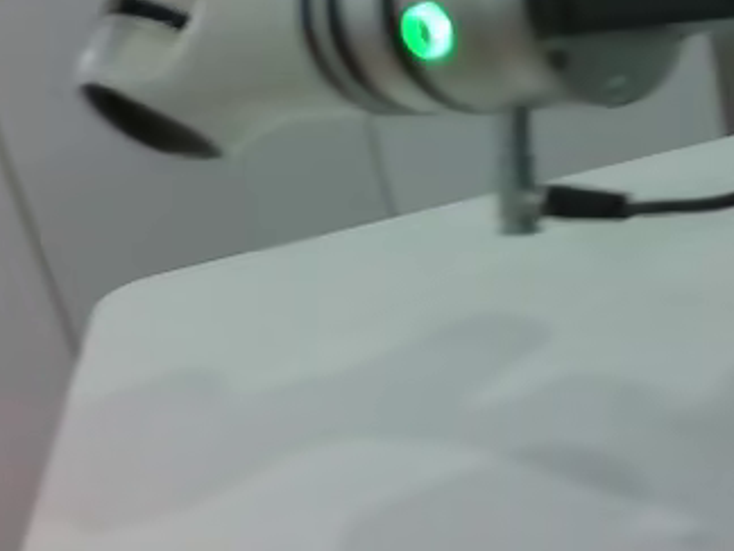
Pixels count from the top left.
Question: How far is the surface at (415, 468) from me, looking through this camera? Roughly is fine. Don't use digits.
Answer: fifty centimetres

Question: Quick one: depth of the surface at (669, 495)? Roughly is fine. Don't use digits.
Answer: forty-five centimetres

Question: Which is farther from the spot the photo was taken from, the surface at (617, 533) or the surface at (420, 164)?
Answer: the surface at (420, 164)

